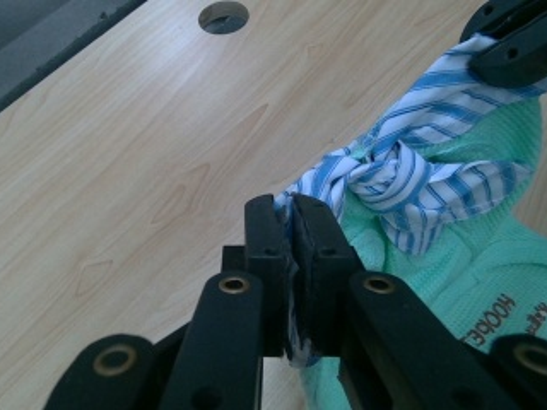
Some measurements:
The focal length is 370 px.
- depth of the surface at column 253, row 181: 27.1 cm
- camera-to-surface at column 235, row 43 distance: 33.5 cm
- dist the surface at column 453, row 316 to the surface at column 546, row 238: 7.7 cm
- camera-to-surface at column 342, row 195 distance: 10.3 cm
